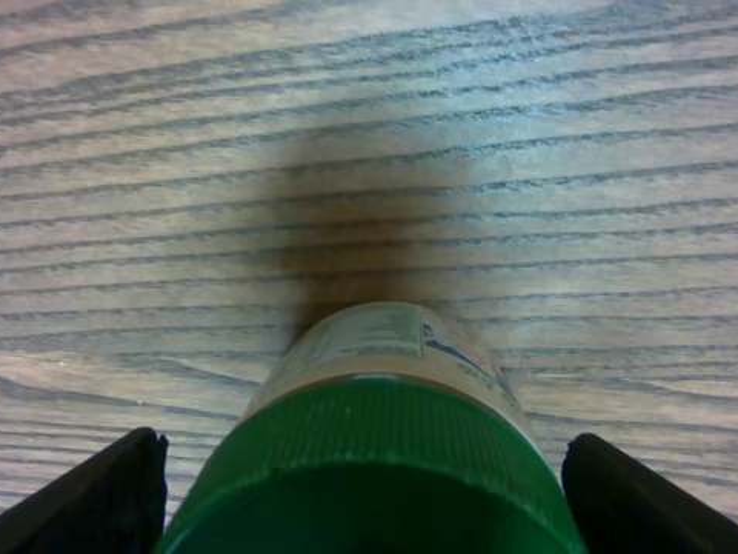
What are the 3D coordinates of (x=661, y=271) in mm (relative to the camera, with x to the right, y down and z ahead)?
(80, -1, 134)

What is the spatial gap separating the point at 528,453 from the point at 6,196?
15.3 centimetres

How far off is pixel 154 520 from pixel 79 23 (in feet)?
0.415

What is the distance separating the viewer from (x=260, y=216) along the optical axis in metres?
0.139

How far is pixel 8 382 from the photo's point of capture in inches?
6.04

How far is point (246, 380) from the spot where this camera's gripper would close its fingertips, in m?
0.065

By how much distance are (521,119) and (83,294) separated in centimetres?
13.3

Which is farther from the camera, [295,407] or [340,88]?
[340,88]

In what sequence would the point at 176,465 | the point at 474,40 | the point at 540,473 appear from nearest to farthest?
1. the point at 540,473
2. the point at 474,40
3. the point at 176,465

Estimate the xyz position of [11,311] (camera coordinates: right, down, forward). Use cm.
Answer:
(-10.7, 1.0, 14.9)

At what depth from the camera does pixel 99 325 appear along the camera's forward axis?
5.83 inches

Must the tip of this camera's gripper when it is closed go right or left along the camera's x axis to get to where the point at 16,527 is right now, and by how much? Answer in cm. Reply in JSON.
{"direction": "left", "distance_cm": 4.4}

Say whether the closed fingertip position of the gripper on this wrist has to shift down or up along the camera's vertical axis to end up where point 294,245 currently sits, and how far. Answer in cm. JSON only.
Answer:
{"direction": "up", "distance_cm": 4.3}

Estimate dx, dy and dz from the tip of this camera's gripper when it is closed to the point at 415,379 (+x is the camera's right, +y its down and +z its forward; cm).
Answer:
(0.6, -1.8, -1.5)

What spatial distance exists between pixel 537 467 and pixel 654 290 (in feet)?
0.278

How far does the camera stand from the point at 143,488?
0.284ft

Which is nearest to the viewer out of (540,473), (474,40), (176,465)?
(540,473)

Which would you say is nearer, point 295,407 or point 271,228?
point 295,407

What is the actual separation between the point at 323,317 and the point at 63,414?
0.287ft

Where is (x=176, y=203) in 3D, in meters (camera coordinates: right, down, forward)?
(-0.054, -0.020, 0.140)

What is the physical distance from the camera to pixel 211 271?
0.468 feet

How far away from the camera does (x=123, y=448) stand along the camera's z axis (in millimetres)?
83

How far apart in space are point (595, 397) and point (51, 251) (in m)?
0.163

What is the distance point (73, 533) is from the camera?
0.067m

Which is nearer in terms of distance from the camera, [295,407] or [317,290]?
[295,407]

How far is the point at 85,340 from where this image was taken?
0.490 feet

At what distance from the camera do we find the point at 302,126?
0.441 feet
